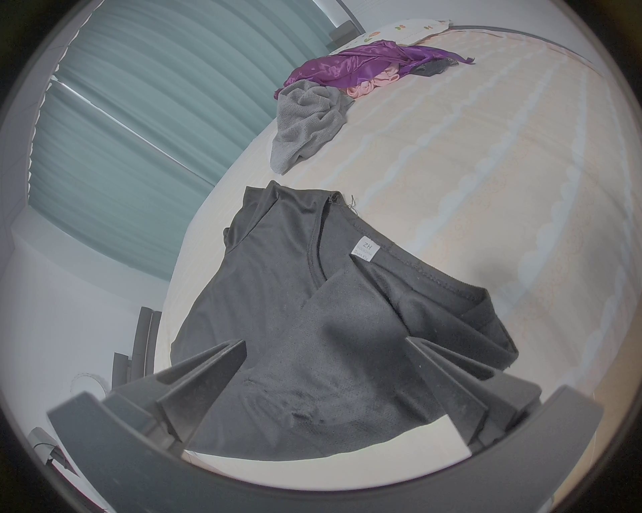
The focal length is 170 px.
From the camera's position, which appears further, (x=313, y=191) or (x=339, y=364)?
(x=313, y=191)

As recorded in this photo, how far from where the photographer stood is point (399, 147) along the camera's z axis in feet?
0.58

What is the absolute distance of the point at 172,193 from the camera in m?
1.26

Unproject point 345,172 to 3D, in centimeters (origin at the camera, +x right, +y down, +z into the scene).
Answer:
(3.3, -11.2, 21.6)

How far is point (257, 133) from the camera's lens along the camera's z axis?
118.6cm

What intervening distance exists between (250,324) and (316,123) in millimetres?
333

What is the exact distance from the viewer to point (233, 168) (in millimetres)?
864

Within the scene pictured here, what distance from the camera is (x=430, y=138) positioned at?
154 mm

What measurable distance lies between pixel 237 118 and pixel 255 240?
4.697 feet

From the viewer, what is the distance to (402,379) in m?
0.09

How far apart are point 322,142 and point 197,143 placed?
4.853 feet

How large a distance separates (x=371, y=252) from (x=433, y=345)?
3.52 inches

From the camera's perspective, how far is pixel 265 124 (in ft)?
3.80

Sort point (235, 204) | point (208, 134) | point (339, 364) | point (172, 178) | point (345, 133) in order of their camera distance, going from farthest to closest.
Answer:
point (172, 178) > point (208, 134) > point (235, 204) > point (345, 133) > point (339, 364)

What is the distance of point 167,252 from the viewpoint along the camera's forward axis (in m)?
1.66

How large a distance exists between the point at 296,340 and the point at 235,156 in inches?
63.43

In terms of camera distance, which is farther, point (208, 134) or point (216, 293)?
point (208, 134)

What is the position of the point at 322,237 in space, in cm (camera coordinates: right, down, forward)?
(0.2, -2.1, 19.2)

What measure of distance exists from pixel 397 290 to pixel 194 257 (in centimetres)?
68.1

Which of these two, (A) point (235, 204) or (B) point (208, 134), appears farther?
(B) point (208, 134)

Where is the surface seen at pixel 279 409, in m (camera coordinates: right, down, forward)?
(-0.038, 0.141, 0.125)

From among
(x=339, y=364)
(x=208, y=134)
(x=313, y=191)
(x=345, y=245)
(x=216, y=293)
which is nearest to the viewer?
(x=339, y=364)

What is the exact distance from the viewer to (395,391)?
0.290ft
